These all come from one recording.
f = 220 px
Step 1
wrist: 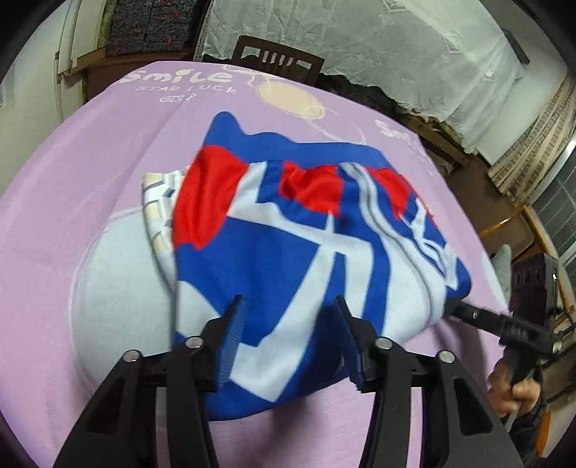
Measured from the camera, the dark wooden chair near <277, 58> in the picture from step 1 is 25 in away.
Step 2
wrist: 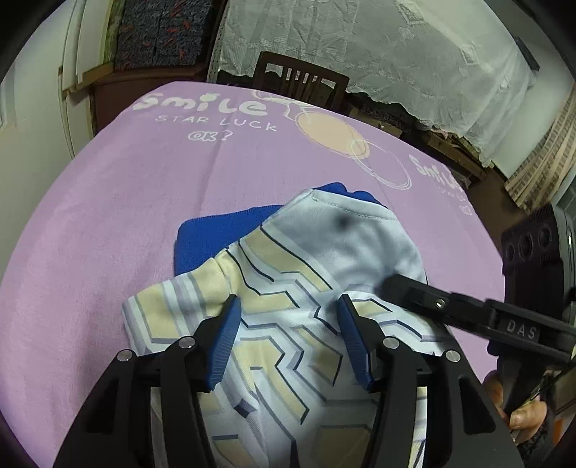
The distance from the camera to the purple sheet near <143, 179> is 7 in.
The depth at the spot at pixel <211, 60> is 27 in.
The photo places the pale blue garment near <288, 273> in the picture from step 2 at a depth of 5 in.
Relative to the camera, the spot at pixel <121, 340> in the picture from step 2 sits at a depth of 4 in.
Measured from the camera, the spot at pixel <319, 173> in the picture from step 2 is 11 in away.
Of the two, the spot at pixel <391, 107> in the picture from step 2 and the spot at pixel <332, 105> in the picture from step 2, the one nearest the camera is the spot at pixel <332, 105> in the picture from step 2.
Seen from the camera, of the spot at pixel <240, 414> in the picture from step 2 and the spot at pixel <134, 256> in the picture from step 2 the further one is the spot at pixel <134, 256> in the picture from step 2.
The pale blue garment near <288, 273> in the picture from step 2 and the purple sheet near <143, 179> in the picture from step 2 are 7 in apart.
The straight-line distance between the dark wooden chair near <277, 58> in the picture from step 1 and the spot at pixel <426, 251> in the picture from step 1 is 34 in.
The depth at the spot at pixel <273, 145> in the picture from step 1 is 8 in.
